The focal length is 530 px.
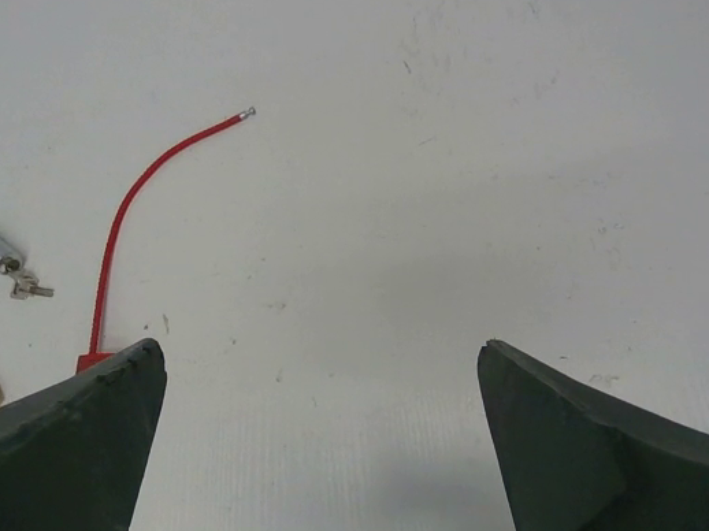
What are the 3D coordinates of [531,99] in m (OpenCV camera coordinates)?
(0.123, -0.116, 0.383)

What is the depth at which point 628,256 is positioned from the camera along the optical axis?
1.090ft

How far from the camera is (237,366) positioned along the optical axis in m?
0.359

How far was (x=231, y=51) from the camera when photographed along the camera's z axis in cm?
45.8

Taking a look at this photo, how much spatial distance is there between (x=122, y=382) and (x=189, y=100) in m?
0.383

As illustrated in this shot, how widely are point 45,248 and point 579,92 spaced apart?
42.6 cm

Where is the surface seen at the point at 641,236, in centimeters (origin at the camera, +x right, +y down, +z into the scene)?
(17.6, -1.8, 33.5)

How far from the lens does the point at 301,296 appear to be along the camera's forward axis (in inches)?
14.45

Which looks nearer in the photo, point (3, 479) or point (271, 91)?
point (3, 479)

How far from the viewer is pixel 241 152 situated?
419 millimetres

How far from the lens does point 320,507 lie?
31.7 cm

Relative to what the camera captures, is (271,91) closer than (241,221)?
No

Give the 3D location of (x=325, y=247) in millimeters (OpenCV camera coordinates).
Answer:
(-21, -13, 376)

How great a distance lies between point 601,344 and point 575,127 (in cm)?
14.8

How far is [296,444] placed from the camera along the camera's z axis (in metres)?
0.333

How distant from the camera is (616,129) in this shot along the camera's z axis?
1.189ft

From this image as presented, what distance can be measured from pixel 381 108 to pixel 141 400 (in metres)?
0.326

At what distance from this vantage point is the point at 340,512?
314 millimetres

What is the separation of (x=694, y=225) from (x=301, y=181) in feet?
0.843

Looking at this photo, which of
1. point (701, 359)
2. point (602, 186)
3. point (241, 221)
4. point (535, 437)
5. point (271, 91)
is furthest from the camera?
point (271, 91)

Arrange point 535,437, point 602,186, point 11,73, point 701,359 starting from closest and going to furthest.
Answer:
point 535,437 < point 701,359 < point 602,186 < point 11,73

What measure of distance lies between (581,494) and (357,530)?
249mm

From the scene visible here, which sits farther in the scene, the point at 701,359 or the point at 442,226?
the point at 442,226
